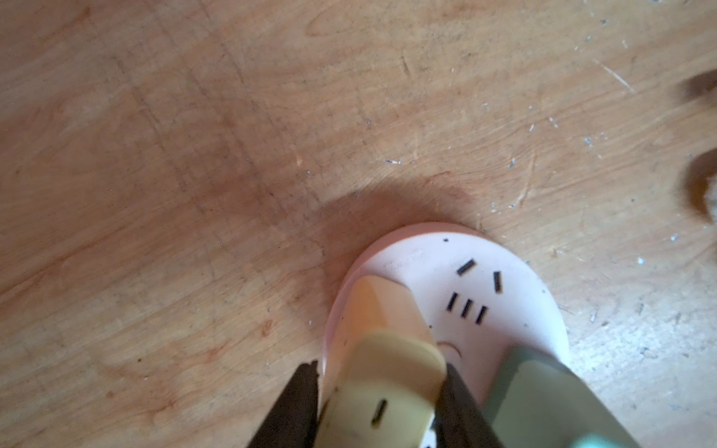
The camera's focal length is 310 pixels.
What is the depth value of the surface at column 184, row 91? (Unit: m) 0.152 m
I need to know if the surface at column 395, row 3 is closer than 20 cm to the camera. yes
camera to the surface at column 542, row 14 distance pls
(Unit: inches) 5.3 in
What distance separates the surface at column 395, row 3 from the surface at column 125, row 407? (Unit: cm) 23.6 cm
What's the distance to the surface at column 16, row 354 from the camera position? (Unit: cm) 17.4 cm
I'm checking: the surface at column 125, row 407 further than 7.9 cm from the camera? yes
